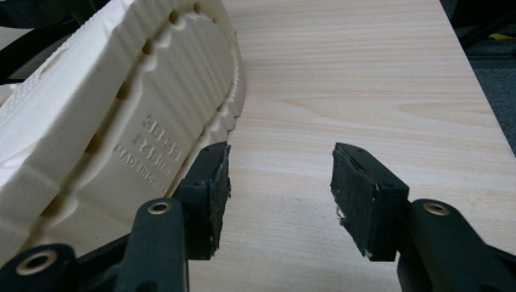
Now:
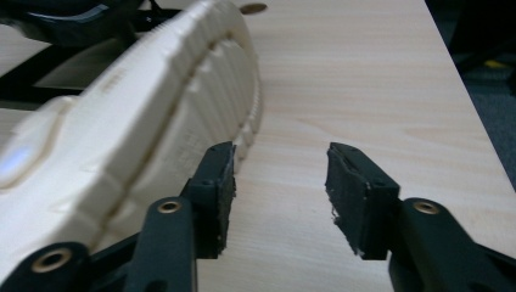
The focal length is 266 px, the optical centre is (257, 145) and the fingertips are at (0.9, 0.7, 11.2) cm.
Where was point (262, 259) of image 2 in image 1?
[240, 254]
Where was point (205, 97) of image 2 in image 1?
[167, 78]
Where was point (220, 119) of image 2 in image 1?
[190, 103]
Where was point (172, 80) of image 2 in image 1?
[118, 57]
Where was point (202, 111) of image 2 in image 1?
[165, 93]
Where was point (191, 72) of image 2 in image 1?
[146, 49]
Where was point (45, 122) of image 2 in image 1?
out of view
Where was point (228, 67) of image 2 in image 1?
[196, 43]
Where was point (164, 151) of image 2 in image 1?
[117, 140]
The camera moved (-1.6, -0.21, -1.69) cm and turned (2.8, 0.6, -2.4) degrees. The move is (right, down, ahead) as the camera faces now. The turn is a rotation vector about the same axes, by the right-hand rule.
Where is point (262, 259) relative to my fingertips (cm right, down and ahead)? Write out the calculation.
Match in image 1: (240, 254)
Lens distortion: small
Without the rotation = (240, 254) rotated by (-2.8, -0.6, 2.4) degrees = (232, 269)
Shift in x = 232 - 262 = -30 px
Pixels from centre = 232 - 257 = -25 px
Depth = (focal length * move right - pixels from centre * move ahead) / shift = (266 * (-1.6) - (-25) * (-1.69)) / (-30) = (-425.6 - 42.25) / (-30) = -467.85 / (-30) = 15.6 cm
Right of the camera = (x - centre x) * depth / focal length = (262 - 257) * 15.6 / 266 = 0.3 cm
Down from the camera = (y - centre y) * depth / focal length = (259 - 145) * 15.6 / 266 = 6.7 cm
Offset = (right, down, depth) - fingertips = (0.3, 6.7, 15.6) - (0.9, 0.7, 11.2) = (-0.6, 6.0, 4.4) cm
Between the fingers? no
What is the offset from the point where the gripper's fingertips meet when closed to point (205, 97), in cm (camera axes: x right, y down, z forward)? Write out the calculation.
Match in image 1: (167, 78)
Lens distortion: small
Without the rotation = (167, 78) rotated by (-2.8, -0.6, 2.4) degrees = (168, 88)
Shift in x = 168 - 205 = -37 px
Pixels from centre = 168 - 257 = -89 px
Depth = (focal length * move right - pixels from centre * move ahead) / shift = (266 * (-1.6) - (-89) * (-1.69)) / (-37) = (-425.6 - 150.41) / (-37) = -576.01 / (-37) = 15.6 cm
Right of the camera = (x - centre x) * depth / focal length = (205 - 257) * 15.6 / 266 = -3.0 cm
Down from the camera = (y - centre y) * depth / focal length = (97 - 145) * 15.6 / 266 = -2.8 cm
Offset = (right, down, depth) - fingertips = (-3.0, -2.8, 15.6) - (0.9, 0.7, 11.2) = (-3.9, -3.5, 4.4) cm
Between the fingers? no
